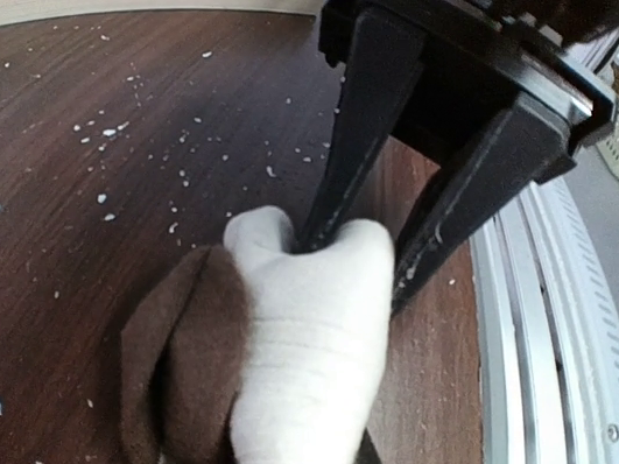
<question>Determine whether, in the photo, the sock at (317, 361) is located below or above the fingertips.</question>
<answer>Above.</answer>
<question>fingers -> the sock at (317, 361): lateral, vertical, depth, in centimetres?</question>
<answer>Right: 0.3 centimetres, then up: 3.3 centimetres, then back: 0.7 centimetres.</answer>
